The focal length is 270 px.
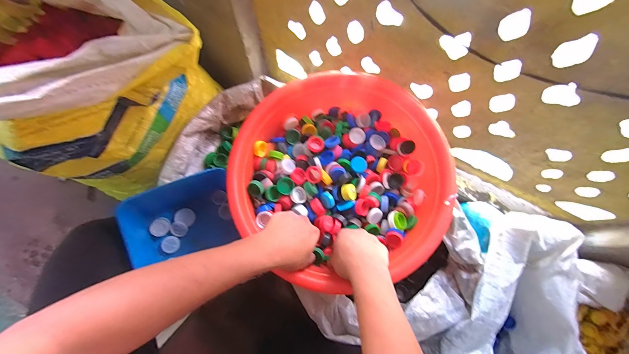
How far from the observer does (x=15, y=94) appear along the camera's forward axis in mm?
300

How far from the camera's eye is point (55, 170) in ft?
1.44

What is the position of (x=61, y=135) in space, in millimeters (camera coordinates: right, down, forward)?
(-343, -55, 368)

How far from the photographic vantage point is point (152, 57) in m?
0.34

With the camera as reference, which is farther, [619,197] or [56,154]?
[619,197]

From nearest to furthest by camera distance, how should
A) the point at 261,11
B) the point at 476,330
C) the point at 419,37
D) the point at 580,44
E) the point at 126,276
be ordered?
1. the point at 126,276
2. the point at 580,44
3. the point at 419,37
4. the point at 476,330
5. the point at 261,11

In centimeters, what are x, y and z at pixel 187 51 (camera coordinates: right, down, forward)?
(-16.6, -16.5, 35.7)

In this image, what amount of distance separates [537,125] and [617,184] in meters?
0.21

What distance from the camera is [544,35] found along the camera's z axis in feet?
1.15

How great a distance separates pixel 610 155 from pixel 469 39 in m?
0.33

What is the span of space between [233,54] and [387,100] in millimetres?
406

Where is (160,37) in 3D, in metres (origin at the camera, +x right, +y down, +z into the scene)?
(-0.197, -0.179, 0.349)

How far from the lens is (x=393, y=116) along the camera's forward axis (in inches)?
22.11

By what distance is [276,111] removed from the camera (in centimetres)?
53.2

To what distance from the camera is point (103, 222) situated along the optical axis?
0.47m

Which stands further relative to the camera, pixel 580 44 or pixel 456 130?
pixel 456 130

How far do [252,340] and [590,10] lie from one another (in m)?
0.93

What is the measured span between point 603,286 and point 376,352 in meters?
0.72

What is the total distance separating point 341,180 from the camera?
51.7 centimetres

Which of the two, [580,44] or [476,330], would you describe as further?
[476,330]

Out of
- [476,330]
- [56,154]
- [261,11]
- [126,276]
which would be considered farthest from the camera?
[261,11]

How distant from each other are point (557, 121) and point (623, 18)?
0.644ft

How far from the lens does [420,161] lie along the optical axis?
1.738 feet
